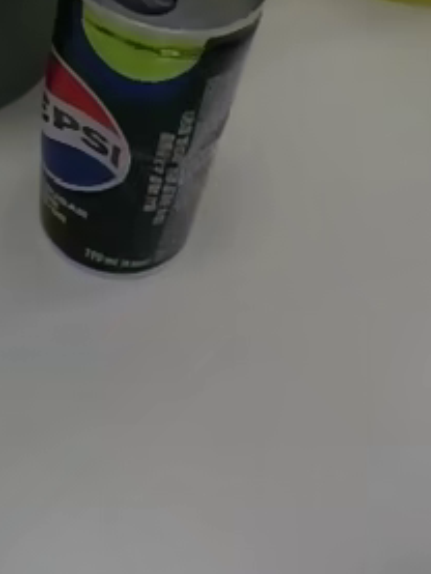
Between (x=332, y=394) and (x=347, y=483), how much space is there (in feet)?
0.091

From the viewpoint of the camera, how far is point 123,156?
0.722 feet

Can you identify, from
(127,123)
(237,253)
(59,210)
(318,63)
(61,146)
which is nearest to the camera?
(127,123)

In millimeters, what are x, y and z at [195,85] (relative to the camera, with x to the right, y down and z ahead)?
(-5, -50, 199)

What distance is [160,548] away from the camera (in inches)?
8.80

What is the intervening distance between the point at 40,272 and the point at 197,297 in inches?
2.03

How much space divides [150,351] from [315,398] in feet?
0.174

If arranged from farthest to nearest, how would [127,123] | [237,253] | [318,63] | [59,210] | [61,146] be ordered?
[318,63], [237,253], [59,210], [61,146], [127,123]

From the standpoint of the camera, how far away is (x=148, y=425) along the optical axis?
0.791 ft

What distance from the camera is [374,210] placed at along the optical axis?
307 mm

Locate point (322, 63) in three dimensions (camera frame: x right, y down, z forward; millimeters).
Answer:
(47, -99, 351)

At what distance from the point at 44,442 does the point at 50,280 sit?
5.3cm

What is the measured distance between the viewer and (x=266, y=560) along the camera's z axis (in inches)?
8.95

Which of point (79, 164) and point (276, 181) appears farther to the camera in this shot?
point (276, 181)

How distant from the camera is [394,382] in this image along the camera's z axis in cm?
26.7

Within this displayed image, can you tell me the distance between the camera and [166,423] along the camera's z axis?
0.243 meters

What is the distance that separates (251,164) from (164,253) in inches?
2.48

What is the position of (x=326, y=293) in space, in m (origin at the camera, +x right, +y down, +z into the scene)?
(0.038, 0.002, 0.281)

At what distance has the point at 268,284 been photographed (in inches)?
10.94

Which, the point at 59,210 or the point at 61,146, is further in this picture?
the point at 59,210

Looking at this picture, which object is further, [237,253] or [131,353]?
[237,253]

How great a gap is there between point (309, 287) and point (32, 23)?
0.131 metres

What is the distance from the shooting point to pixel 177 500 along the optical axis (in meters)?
0.231
